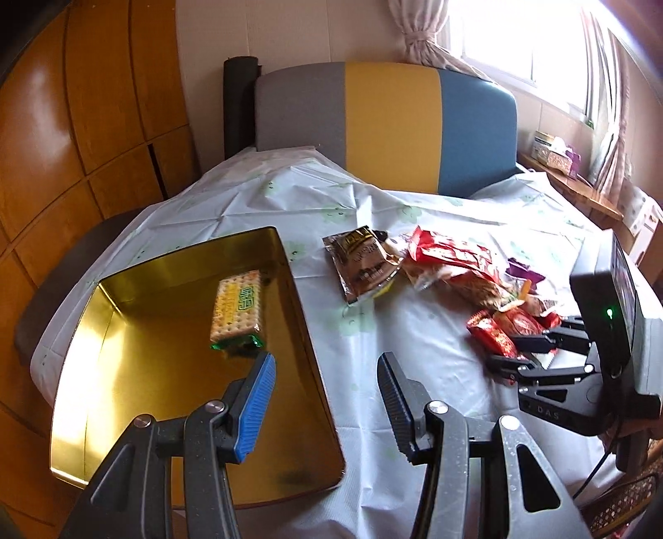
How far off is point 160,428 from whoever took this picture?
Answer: 0.063 meters.
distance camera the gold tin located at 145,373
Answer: 0.211 meters.
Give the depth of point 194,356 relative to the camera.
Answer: 0.228 meters.
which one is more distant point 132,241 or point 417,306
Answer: Point 132,241.
